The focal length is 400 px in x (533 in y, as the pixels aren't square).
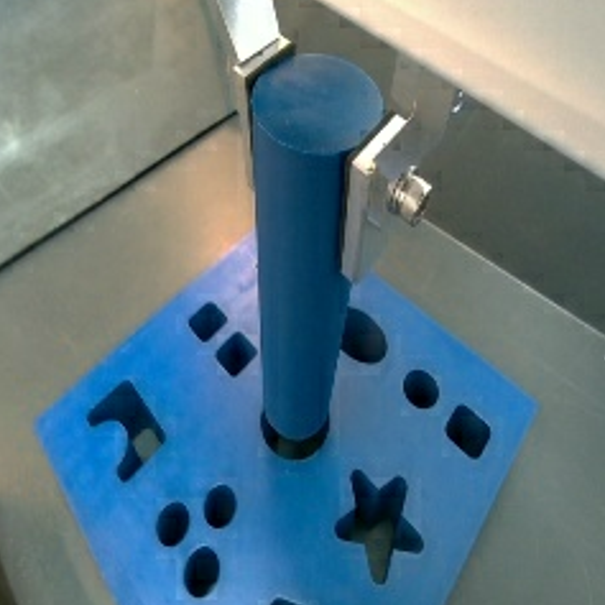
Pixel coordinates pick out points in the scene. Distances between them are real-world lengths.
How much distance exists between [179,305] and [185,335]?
0.023 m

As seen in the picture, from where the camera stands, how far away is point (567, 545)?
0.256 metres

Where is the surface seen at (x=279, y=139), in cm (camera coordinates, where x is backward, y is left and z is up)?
(-10.3, 0.6, 3.2)

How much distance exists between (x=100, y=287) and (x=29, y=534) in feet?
0.573

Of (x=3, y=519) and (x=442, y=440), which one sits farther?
(x=3, y=519)

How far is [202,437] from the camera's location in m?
0.241

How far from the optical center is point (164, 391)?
0.258m

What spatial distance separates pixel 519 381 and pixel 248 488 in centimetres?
22.4

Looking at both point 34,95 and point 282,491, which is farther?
point 34,95

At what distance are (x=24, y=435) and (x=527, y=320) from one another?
419 millimetres

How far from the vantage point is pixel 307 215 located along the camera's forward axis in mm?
115

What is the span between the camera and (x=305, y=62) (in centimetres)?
12.2

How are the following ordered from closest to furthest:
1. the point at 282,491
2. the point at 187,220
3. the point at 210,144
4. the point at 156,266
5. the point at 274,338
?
the point at 274,338
the point at 282,491
the point at 156,266
the point at 187,220
the point at 210,144

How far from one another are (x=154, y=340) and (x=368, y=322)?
0.154m

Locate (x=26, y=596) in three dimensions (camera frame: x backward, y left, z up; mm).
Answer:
(-243, 171, -137)

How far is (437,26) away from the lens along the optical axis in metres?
0.077

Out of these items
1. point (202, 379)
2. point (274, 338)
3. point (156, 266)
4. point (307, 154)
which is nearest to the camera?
point (307, 154)

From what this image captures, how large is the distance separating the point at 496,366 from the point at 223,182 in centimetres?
31.9

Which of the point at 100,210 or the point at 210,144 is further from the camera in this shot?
the point at 210,144

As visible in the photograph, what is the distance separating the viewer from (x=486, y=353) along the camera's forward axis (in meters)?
0.332

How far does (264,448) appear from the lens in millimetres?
238

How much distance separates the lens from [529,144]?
321mm

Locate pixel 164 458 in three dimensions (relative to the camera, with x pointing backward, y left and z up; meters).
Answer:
(-0.234, 0.082, -0.069)
